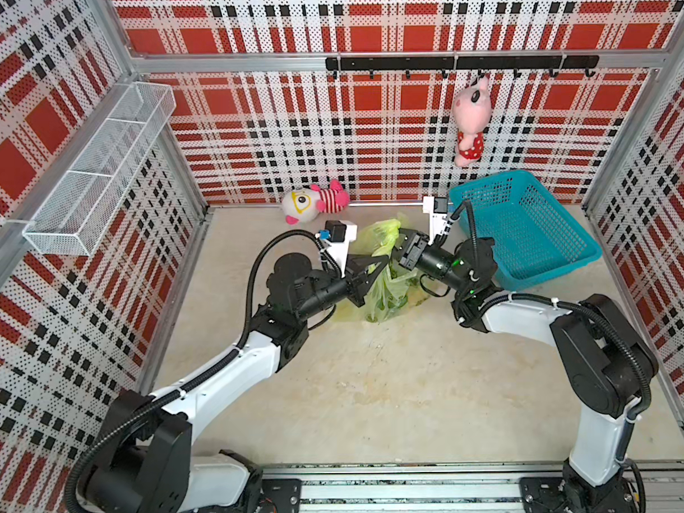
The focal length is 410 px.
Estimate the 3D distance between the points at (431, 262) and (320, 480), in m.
0.467
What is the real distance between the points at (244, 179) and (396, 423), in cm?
80.0
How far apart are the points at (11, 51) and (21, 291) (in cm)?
37.5
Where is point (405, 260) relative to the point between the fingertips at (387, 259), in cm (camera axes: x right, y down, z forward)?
3.1, 0.0, -1.8
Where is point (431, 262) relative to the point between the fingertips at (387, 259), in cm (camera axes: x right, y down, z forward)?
8.2, 0.4, -0.5
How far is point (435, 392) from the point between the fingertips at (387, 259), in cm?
33.4
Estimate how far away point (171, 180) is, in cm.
112.6
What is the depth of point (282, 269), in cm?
61.7
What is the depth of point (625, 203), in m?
1.115
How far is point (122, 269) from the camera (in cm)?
91.5
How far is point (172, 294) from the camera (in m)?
1.110
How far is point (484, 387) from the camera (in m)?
0.892
